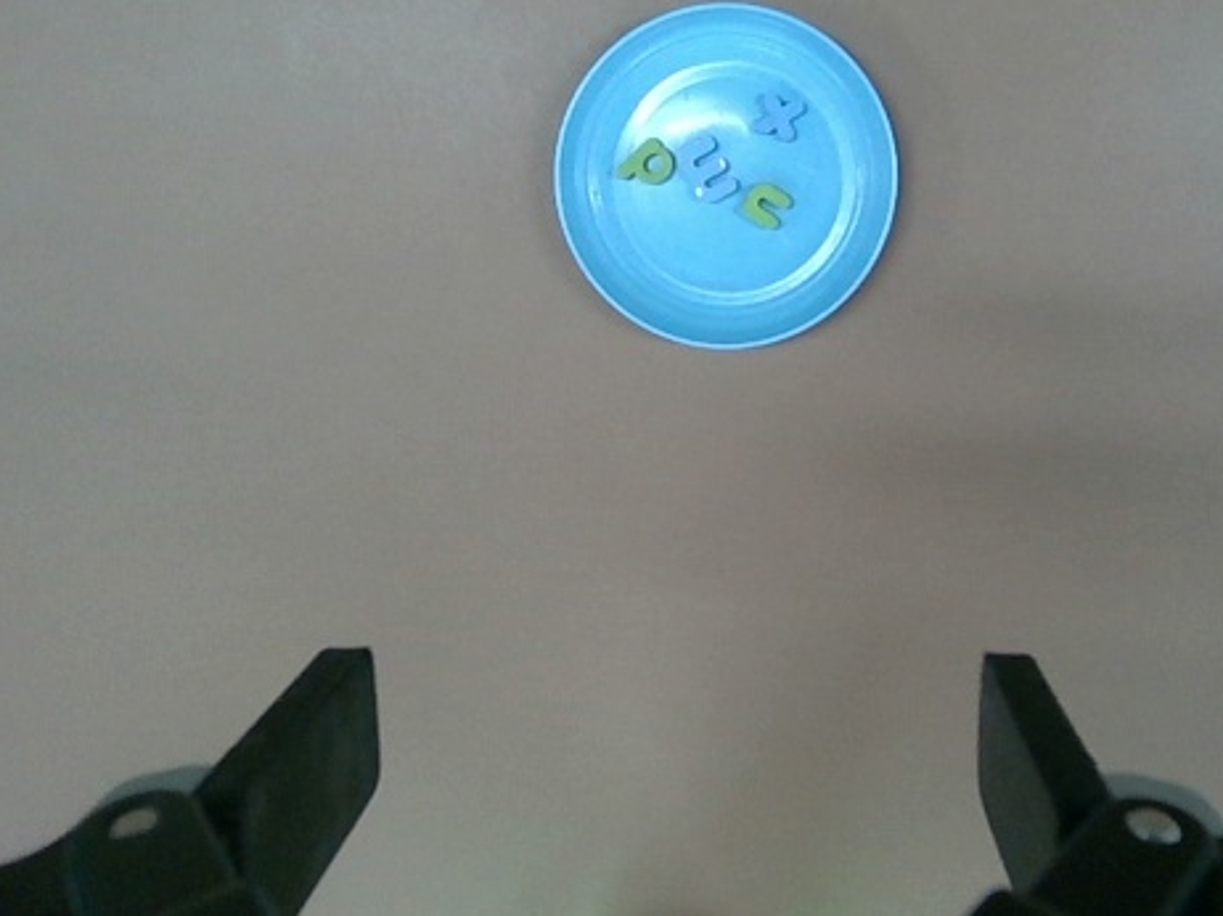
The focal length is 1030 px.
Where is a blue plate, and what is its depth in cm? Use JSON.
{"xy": [724, 146], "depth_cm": 60.8}
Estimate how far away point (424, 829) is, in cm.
68.7
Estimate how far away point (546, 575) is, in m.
0.66
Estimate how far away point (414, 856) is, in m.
0.69
